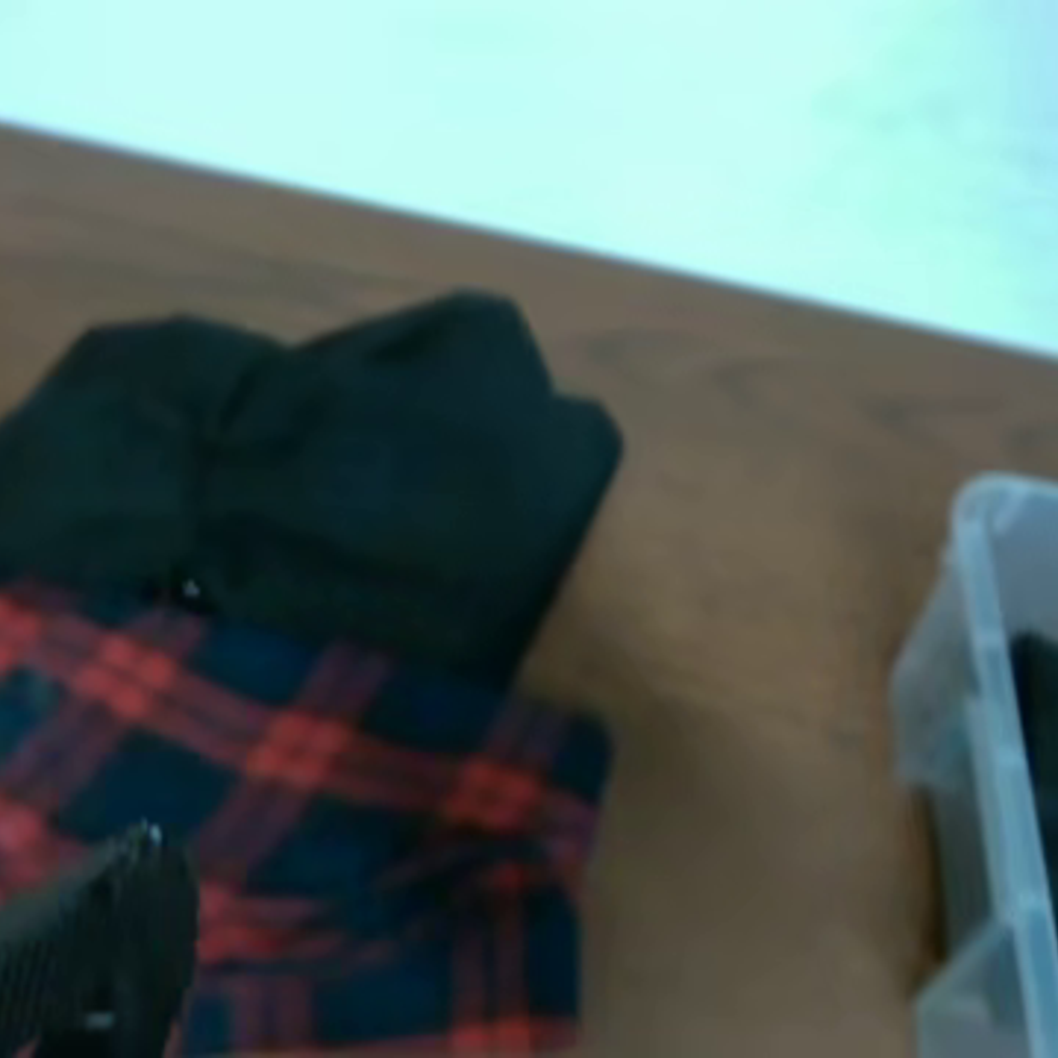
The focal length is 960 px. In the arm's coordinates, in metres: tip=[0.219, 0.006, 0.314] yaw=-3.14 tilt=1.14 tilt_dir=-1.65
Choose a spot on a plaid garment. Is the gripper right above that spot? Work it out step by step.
Plaid garment: at (124, 736)
Spot straight below the gripper: below the picture
Error right in the picture ≈ -0.153 m
Error up in the picture ≈ 0.140 m
Picture right, in the arm's axes = (cos(yaw), sin(yaw)) = (cos(-3.14), sin(-3.14)) = (-1.000, -0.002)
Picture up, in the arm's axes = (-sin(yaw), cos(yaw)) = (0.002, -1.000)
Move = error right × picture right + error up × picture up = -0.153 × (-1.000, -0.002) + 0.140 × (0.002, -1.000) = (0.153, -0.140) m
New position = tip + move = (0.219, 0.006) + (0.153, -0.140) = (0.372, -0.134) m
Length of the move = √(0.153² + (-0.140)²) = 0.207 m
Lined up (within 0.02 m)? 0.207 ≥ 0.02, so no
